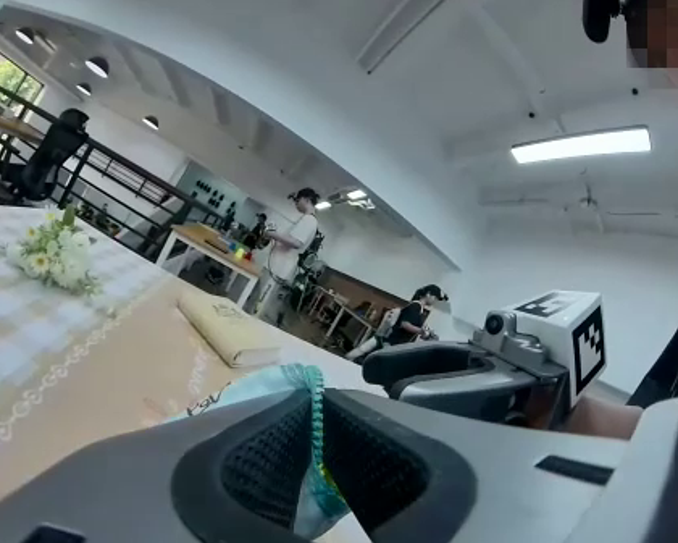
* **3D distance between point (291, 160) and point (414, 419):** 5.7 metres.
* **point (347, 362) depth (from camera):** 0.9 metres.
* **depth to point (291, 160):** 5.1 metres.
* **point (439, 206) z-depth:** 3.5 metres.
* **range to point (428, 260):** 4.6 metres.
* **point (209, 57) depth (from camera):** 2.0 metres.
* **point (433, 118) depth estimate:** 3.0 metres.
